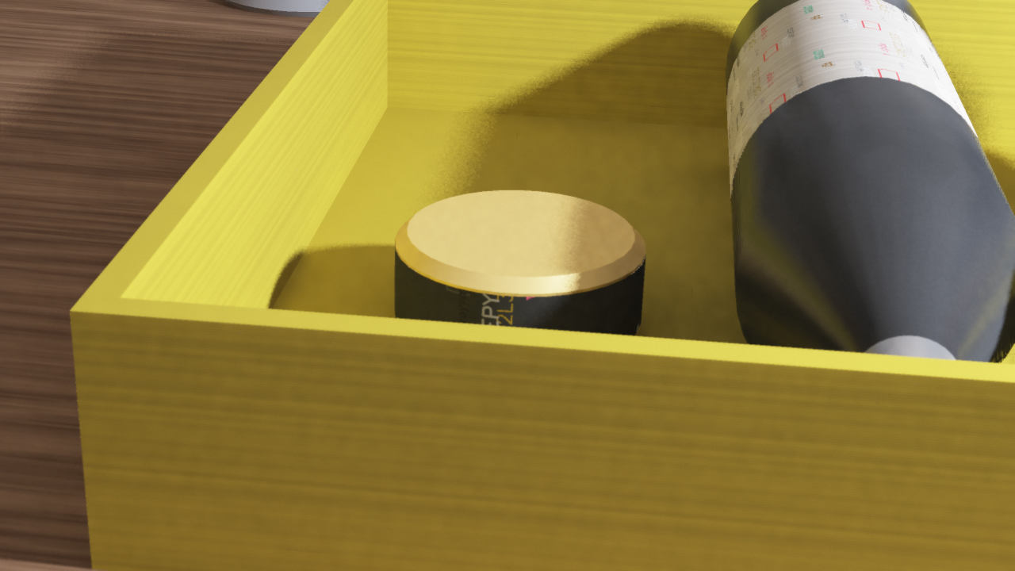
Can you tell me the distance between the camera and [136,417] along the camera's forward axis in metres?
0.410

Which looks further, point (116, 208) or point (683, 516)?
point (116, 208)

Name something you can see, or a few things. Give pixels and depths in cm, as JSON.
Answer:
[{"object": "can", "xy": [521, 264], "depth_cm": 52.7}]

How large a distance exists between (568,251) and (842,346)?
0.390 ft

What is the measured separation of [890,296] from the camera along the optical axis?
0.445 meters

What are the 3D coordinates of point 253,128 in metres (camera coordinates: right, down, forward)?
(-0.082, -0.051, 0.529)

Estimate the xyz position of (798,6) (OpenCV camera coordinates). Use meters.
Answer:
(0.115, -0.110, 0.647)

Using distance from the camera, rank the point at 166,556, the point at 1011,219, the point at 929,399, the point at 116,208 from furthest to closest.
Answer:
1. the point at 116,208
2. the point at 1011,219
3. the point at 166,556
4. the point at 929,399

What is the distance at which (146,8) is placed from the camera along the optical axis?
0.945m

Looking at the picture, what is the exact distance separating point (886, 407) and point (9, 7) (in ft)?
2.271

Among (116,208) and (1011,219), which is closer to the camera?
(1011,219)

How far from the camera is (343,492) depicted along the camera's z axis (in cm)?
41.2

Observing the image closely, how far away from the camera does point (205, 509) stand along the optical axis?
41.9 cm

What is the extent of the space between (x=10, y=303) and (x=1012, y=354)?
0.348 meters

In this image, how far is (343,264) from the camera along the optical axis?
610 millimetres

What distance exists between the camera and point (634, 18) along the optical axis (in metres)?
0.753

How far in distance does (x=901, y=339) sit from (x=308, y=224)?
265 mm

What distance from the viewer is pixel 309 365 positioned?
1.308ft
